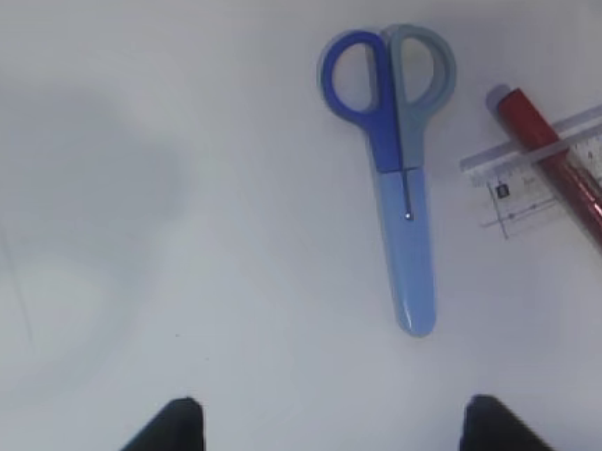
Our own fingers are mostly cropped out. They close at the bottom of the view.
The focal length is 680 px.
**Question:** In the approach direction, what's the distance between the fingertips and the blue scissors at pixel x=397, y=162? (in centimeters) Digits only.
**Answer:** 16.4

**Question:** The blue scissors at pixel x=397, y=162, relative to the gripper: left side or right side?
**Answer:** right

